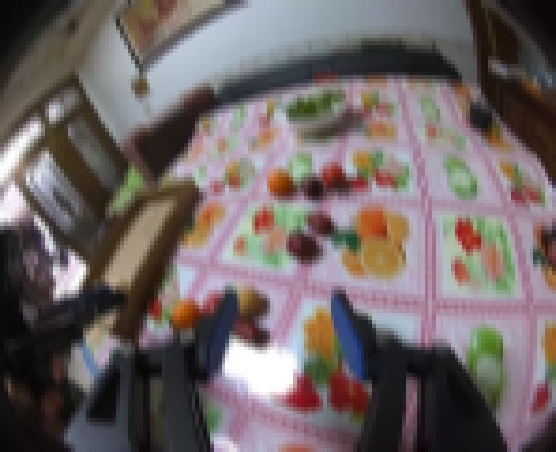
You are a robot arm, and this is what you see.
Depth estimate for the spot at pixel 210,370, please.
2.4 inches
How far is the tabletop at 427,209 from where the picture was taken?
7.8 inches
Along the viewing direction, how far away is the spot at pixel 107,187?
91.5 inches
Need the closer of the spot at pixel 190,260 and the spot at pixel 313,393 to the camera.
the spot at pixel 313,393
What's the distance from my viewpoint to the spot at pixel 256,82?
50.2 inches
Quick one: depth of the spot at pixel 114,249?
14.2 inches
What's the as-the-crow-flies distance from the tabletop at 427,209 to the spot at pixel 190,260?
12.0 inches
